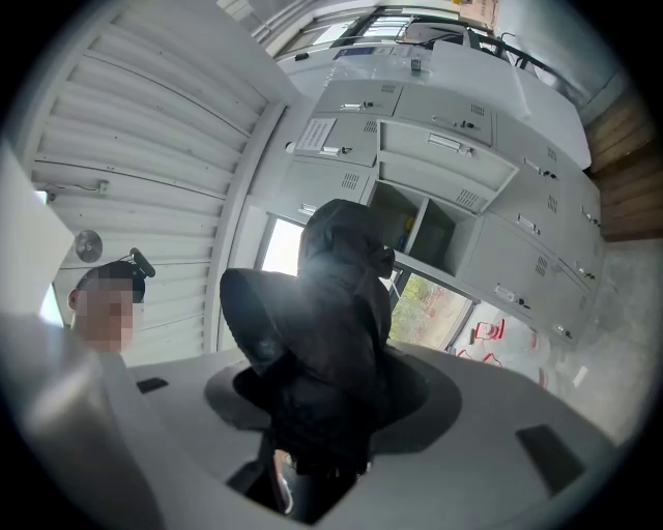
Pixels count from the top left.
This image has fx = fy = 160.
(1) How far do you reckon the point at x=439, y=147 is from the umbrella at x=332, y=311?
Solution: 535 mm
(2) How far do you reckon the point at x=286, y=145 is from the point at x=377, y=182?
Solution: 599 mm
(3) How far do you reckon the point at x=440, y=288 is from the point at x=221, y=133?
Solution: 2421 mm
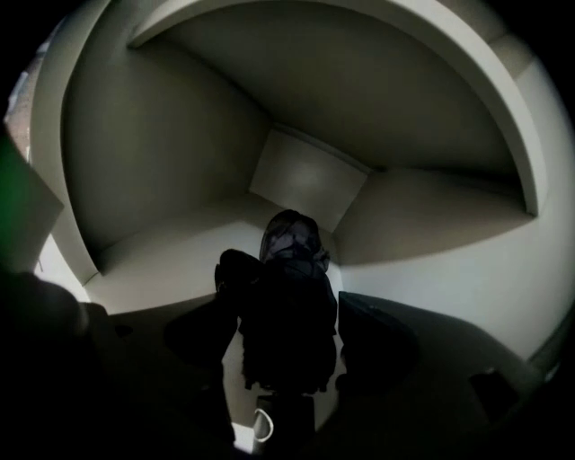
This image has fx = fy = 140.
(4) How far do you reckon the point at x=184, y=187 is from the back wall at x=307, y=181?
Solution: 284 mm
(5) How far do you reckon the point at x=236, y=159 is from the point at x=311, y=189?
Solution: 202 mm
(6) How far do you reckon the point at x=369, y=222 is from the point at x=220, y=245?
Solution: 251 mm
